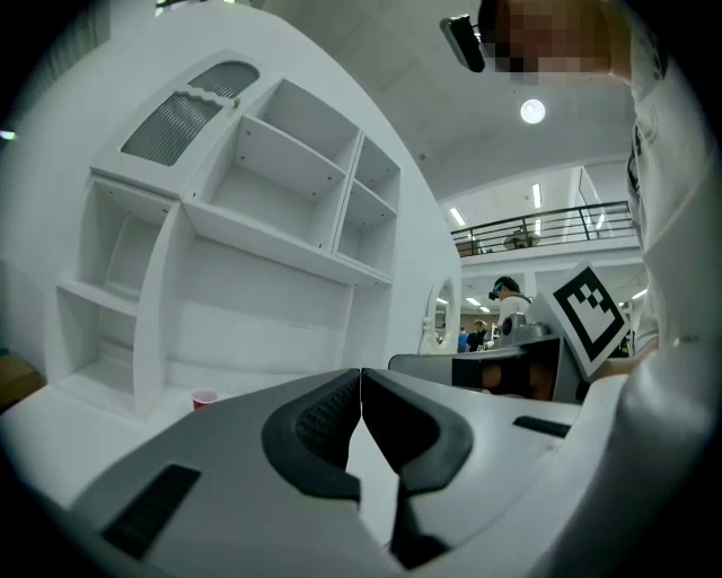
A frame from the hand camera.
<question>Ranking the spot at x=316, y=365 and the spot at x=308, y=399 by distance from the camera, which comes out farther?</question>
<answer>The spot at x=316, y=365.</answer>
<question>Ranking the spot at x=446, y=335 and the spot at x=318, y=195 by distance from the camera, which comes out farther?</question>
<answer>The spot at x=446, y=335.</answer>
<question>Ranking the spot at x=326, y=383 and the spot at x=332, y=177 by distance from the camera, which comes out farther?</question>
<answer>The spot at x=332, y=177.</answer>
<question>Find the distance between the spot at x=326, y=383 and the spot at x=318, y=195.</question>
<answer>About 30.8 inches.</answer>
